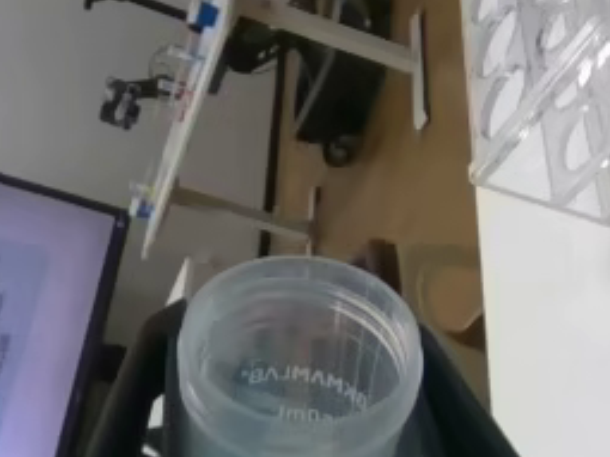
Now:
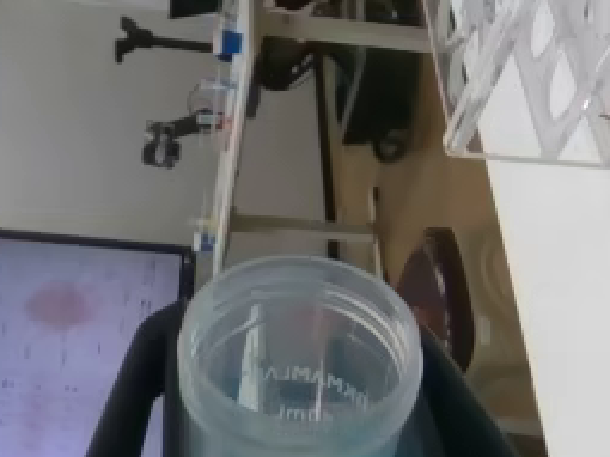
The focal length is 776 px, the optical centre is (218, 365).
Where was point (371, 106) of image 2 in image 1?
[328, 108]
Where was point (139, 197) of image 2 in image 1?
[85, 151]
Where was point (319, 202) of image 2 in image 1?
[260, 191]
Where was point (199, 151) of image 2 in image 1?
[154, 117]
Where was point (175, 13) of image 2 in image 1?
out of view
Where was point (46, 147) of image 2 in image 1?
out of view
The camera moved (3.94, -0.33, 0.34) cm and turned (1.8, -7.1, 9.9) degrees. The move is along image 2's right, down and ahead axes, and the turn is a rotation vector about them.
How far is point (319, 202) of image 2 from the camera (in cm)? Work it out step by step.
In image 1: (260, 191)
Lens distortion: small
Corrected for the turn = (260, 191) rotated by (-1.8, 7.1, -9.9) degrees = (328, 201)
Shift in x = 328 − 319 = 9 px, too small to triangulate
Depth by eye ≈ 430.2 cm
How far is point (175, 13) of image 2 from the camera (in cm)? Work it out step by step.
In image 1: out of view, so can't triangulate
Depth by eye ≈ 335.0 cm
